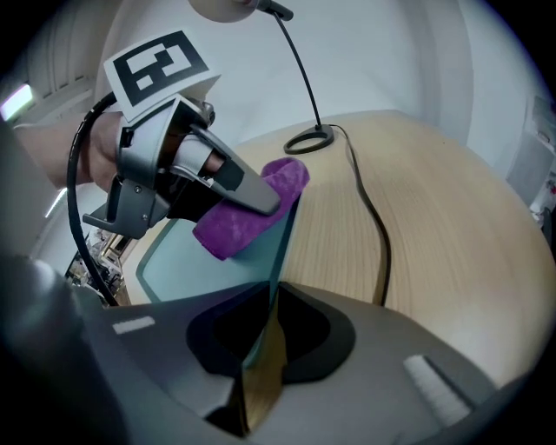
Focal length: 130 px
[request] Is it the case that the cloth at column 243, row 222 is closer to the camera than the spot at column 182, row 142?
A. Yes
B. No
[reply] B
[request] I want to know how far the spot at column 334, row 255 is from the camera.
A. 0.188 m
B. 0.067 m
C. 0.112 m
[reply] C
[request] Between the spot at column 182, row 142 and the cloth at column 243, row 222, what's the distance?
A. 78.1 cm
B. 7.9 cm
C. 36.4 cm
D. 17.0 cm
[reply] B
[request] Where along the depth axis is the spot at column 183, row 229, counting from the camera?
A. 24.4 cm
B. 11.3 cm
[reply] A
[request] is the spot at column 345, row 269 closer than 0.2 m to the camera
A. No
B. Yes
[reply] B
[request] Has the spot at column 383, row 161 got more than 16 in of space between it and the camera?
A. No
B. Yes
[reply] A
